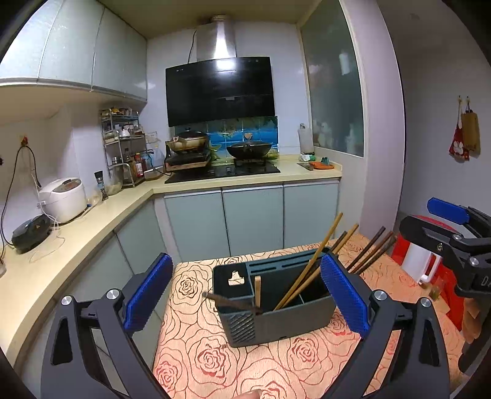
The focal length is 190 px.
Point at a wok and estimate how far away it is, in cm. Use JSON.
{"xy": [249, 149], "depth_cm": 115.5}
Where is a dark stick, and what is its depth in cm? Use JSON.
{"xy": [233, 302], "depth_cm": 20.8}
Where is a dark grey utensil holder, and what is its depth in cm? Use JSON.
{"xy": [296, 321], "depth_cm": 27.5}
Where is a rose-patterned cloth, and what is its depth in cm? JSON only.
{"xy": [199, 353], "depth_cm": 27.5}
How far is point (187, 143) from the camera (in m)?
1.16
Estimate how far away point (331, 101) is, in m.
1.04
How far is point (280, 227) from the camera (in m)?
1.21
